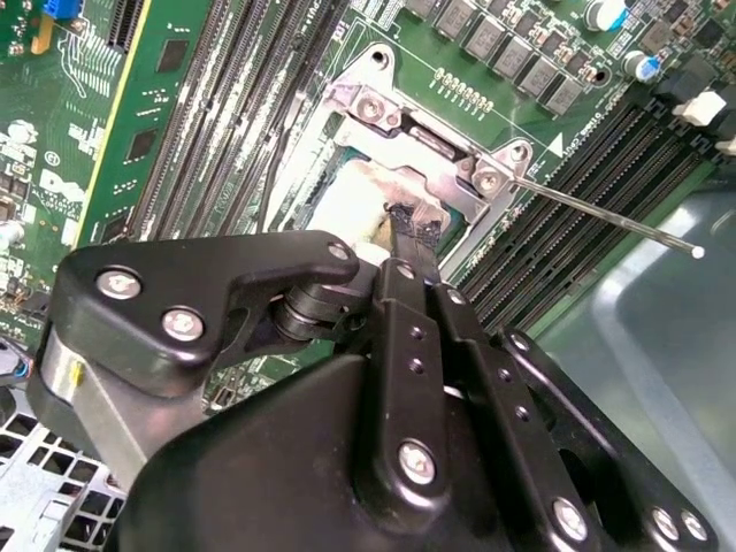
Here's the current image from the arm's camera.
Is it the case that the spot at (395, 58) is closer to the camera than the spot at (515, 449)?
(a) Yes (b) No
b
Compute the norm of the vector from the spot at (505, 156) to the spot at (515, 449).
(a) 10 inches (b) 4 inches (c) 7 inches
b
Does the silvery cpu cover near (431, 190) fall at a range of less than 8 inches from the camera?
(a) Yes (b) No
a
In three-dimensional space, how far apart are the spot at (253, 339) and the silvery cpu cover near (431, 190)?
(a) 2 inches (b) 11 inches (c) 3 inches (d) 6 inches
c
Next: the spot at (505, 156) or the spot at (253, 339), which is closer to the camera?
(a) the spot at (505, 156) (b) the spot at (253, 339)
b
Can you tell how far the spot at (552, 423) is from the camera?
(a) 4 inches (b) 2 inches
a
